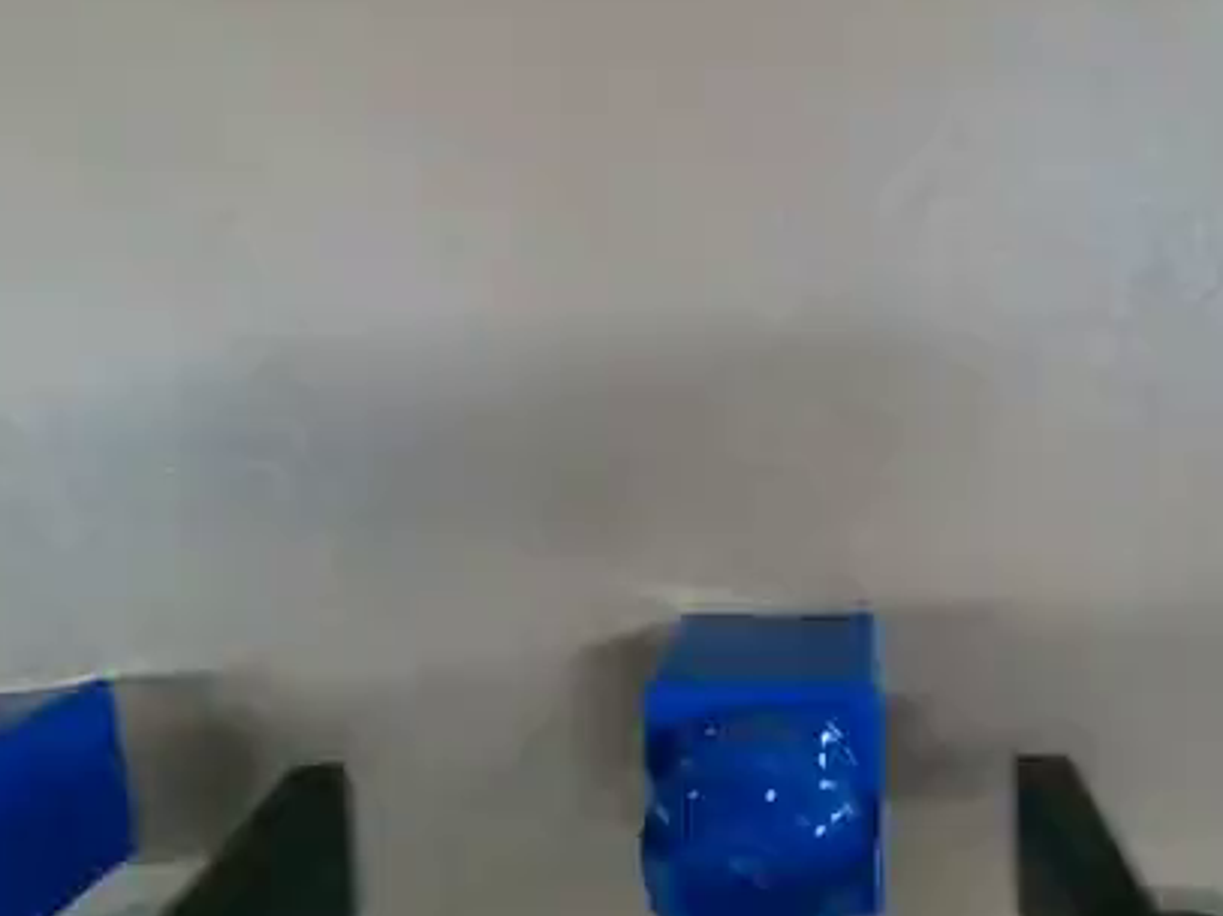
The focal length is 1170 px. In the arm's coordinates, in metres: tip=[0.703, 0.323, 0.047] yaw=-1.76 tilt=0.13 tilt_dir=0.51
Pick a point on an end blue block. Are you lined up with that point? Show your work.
End blue block: at (760, 812)
Where the gripper would land: (693, 769)
Gap right in the image ~ 0.010 m
Gap up in the image ~ 0.000 m
Image right, in the arm's axes = (cos(yaw), sin(yaw)) = (cos(-1.76), sin(-1.76)) = (-0.188, -0.982)
Image up, in the arm's axes = (-sin(yaw), cos(yaw)) = (0.982, -0.188)
Move = gap right * image right + gap up * image up = 0.010 * (-0.188, -0.982) + 0.000 * (0.982, -0.188) = (-0.002, -0.010) m
New position = tip + move = (0.703, 0.323) + (-0.002, -0.010) = (0.701, 0.313) m
Length of the move = sqrt((-0.002)**2 + (-0.010)**2) = 0.010 m
Lined up (within 0.02 m)? 0.010 < 0.02, so yes
